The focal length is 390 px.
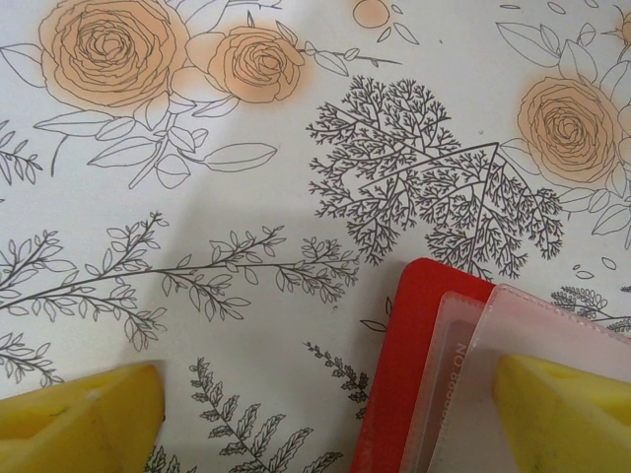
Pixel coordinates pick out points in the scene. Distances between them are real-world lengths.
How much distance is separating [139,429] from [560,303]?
120 millimetres

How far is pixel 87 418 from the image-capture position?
67 millimetres

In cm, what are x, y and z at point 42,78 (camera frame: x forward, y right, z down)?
(10.5, -7.6, -4.4)

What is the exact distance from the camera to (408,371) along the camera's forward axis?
0.098 metres

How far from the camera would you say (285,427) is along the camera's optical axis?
0.098 m

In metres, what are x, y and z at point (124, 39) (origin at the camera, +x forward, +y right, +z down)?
(0.111, -0.057, -0.058)

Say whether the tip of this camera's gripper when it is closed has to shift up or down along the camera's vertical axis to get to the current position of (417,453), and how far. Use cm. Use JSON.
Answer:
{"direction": "down", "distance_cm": 2.0}

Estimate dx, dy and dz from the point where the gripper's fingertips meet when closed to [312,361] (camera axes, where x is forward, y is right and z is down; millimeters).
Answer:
(8, -4, -1)

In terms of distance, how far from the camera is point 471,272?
0.374 ft

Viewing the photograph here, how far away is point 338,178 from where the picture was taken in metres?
0.113

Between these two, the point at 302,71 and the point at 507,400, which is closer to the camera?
the point at 507,400

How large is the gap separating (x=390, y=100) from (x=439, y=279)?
0.058m

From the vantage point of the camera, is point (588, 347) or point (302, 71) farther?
point (302, 71)

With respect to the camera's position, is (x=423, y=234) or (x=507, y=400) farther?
(x=423, y=234)

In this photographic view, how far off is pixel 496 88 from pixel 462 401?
0.100m

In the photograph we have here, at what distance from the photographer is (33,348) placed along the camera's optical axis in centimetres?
9.2

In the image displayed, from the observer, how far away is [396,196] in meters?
0.115

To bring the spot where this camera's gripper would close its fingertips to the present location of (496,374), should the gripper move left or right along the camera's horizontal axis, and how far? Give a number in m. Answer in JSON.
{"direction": "right", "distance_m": 0.041}

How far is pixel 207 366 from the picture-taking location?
98 millimetres

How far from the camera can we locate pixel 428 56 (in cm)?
12.6

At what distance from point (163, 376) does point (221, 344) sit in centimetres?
1.6

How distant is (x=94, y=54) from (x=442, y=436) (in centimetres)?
14.0

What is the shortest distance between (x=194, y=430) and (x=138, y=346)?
0.082 feet

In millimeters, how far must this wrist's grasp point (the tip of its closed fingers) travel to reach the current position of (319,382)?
9

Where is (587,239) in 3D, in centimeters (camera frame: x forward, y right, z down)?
(12.2, 8.6, 0.1)
